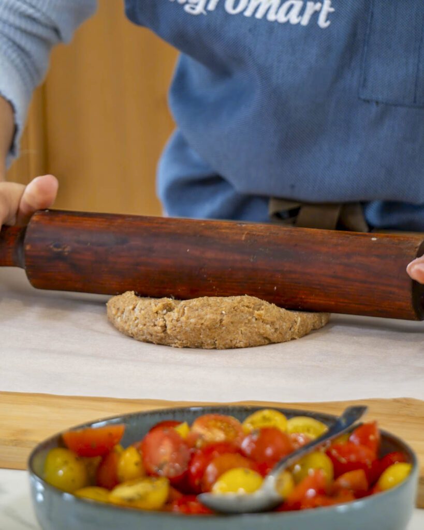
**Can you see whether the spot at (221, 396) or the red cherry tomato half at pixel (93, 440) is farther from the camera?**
The spot at (221, 396)

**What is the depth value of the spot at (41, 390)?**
0.820 m

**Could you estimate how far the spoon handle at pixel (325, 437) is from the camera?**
0.530 m

